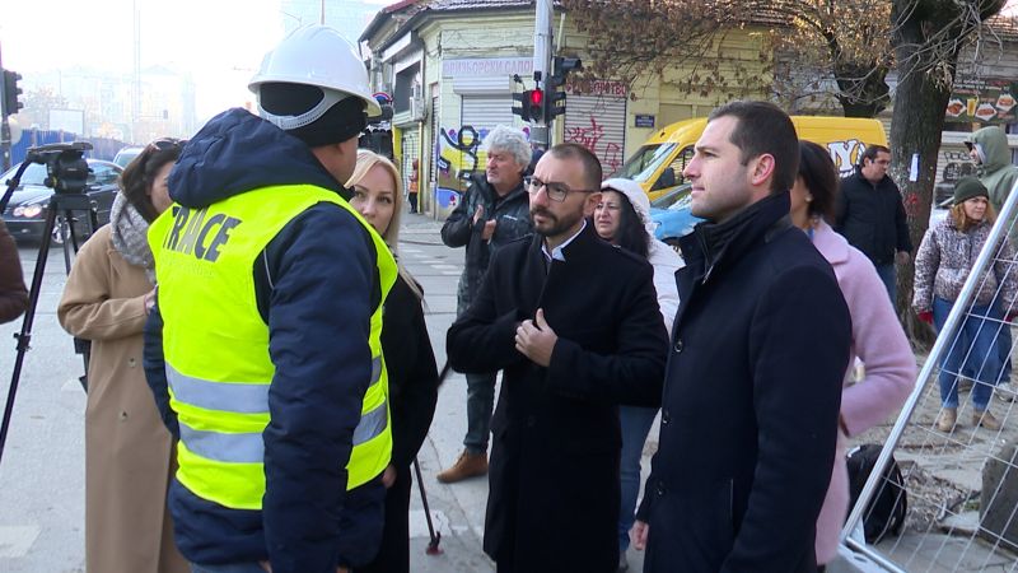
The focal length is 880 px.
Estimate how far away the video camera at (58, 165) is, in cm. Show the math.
Opposite edges: (25, 159), (86, 159)
Real size ≈ 27.6 cm
Size in the image = 86 − 25 = 61 px
Distance from the camera = focal length × real size / size in the image = 880 × 27.6 / 61 = 398.2 cm
